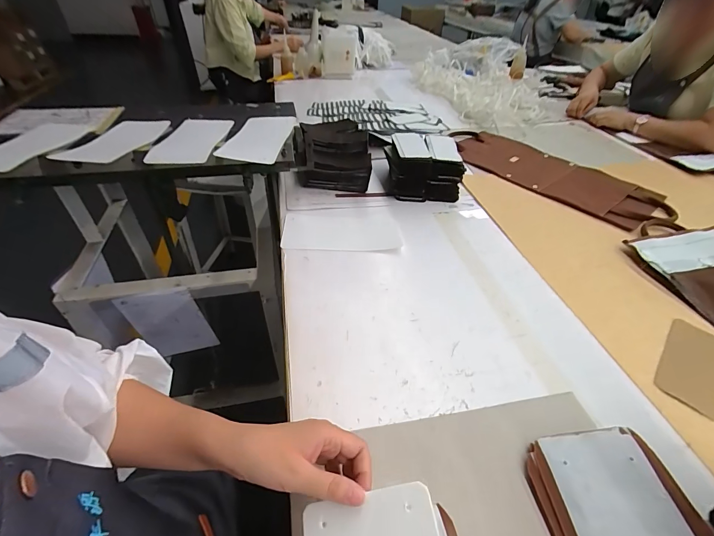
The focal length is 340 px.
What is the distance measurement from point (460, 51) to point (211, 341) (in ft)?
5.37

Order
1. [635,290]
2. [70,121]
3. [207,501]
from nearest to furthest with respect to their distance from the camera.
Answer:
[207,501] → [635,290] → [70,121]

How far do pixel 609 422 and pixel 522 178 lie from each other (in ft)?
2.06

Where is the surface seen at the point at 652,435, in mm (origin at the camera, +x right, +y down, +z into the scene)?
(346, 196, 393)

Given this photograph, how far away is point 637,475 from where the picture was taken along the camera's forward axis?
0.35 m

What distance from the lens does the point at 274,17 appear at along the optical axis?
1.93 metres

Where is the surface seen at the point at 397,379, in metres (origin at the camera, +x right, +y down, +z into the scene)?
(0.053, 0.148, 0.444)

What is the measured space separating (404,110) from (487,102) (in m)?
0.29

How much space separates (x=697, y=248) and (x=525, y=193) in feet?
1.08

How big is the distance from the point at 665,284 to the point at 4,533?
82.6cm

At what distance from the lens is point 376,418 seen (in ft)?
1.32

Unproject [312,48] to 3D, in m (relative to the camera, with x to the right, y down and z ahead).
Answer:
(-0.193, -0.954, 1.460)

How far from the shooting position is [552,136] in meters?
1.14

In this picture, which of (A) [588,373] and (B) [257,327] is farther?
(B) [257,327]

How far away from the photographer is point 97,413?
257 millimetres

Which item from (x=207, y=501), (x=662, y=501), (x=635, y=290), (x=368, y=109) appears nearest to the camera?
(x=662, y=501)

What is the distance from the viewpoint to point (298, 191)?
2.545 ft

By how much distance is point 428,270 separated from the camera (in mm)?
592

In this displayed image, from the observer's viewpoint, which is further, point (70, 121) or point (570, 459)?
point (70, 121)

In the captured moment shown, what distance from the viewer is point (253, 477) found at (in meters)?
0.28

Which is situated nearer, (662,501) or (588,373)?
(662,501)

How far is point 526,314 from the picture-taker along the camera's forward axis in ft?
1.77

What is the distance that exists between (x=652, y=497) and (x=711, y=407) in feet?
0.61
